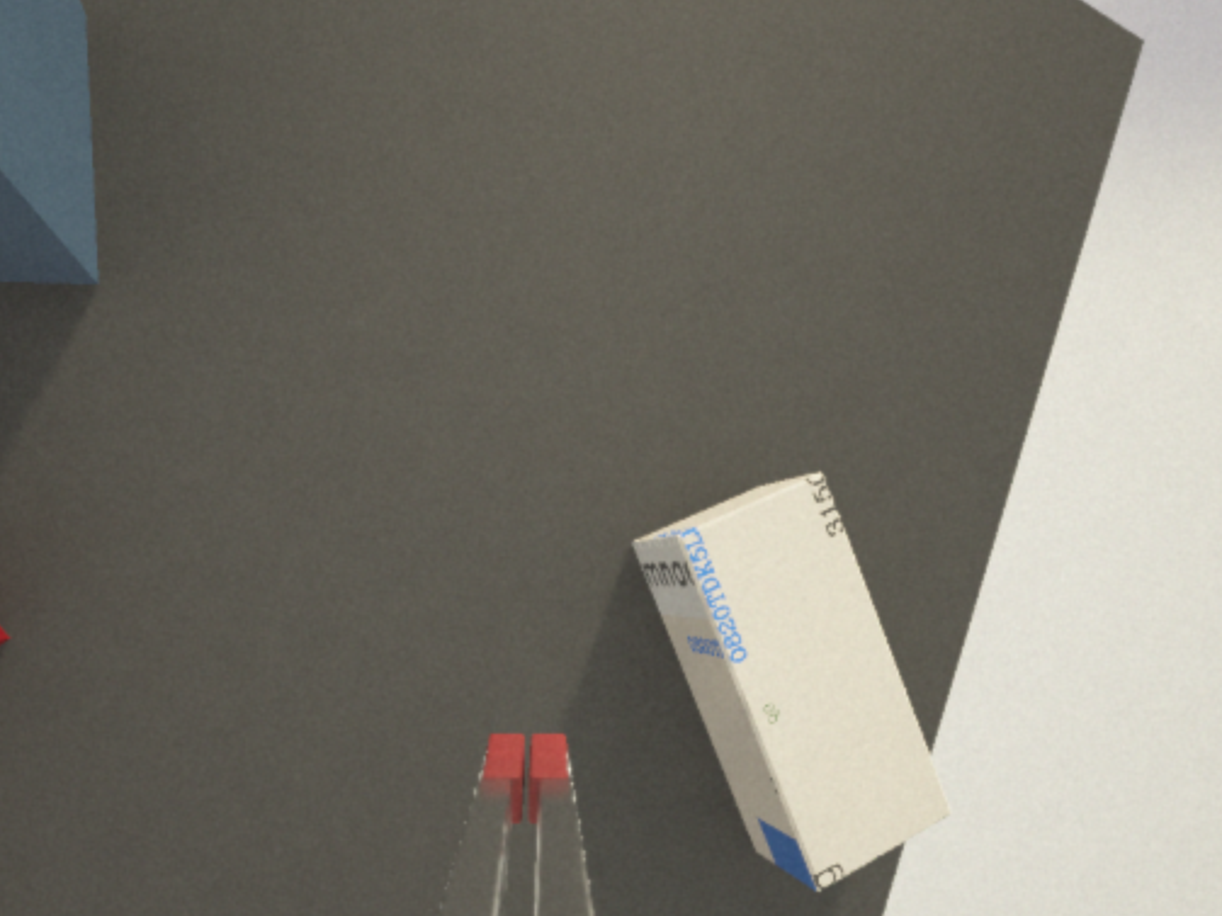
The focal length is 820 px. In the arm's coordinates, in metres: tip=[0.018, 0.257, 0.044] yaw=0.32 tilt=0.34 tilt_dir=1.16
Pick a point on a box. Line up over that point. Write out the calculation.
Box: at (795, 679)
Going straight down, the gripper lands at: (489, 718)
Gap right in the image ≈ 0.061 m
Gap up in the image ≈ 0.010 m
Image right, in the arm's axes = (cos(yaw), sin(yaw)) = (cos(0.32), sin(0.32)) = (0.949, 0.315)
Image up, in the arm's axes = (-sin(yaw), cos(yaw)) = (-0.315, 0.949)
Move = gap right · image right + gap up · image up = 0.061 · (0.949, 0.315) + 0.010 · (-0.315, 0.949) = (0.055, 0.029) m
Target = tip + move = (0.018, 0.257) + (0.055, 0.029) = (0.073, 0.286) m
Distance to move = √(0.055² + 0.029²) = 0.062 m
Lined up before the move (within 0.02 m)? 0.062 ≥ 0.02, so no
